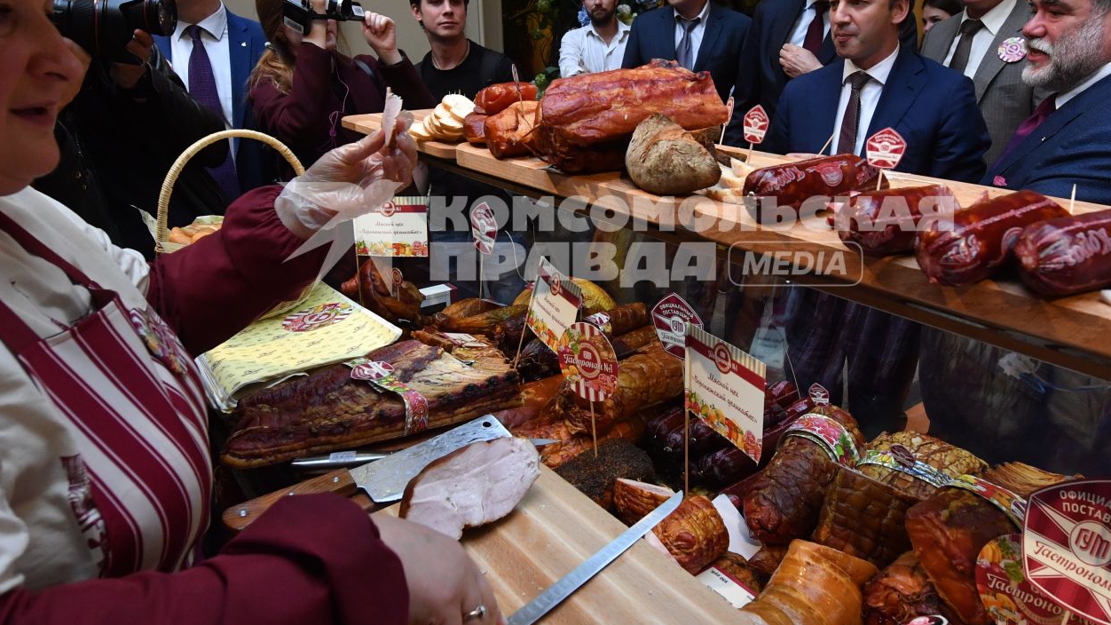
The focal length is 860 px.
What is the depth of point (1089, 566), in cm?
74.3
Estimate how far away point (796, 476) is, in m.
1.09
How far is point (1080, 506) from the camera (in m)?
0.75
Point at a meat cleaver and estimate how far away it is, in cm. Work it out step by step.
Position in the image: (374, 470)
Edge pixels: (224, 518), (507, 430)
Apparent size = √((507 - 224)² + (518 - 430)²) = 296 px
True size ≈ 35.3 cm
Distance = focal length × true size / apparent size = 860 × 35.3 / 296 = 102.6 cm
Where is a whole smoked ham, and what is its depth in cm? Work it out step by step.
Position in the image: (366, 405)
Edge pixels: (230, 435), (509, 367)
Apparent size = √((509 - 230)² + (435 - 367)²) = 287 px
True size ≈ 38.3 cm
Distance = focal length × true size / apparent size = 860 × 38.3 / 287 = 114.8 cm
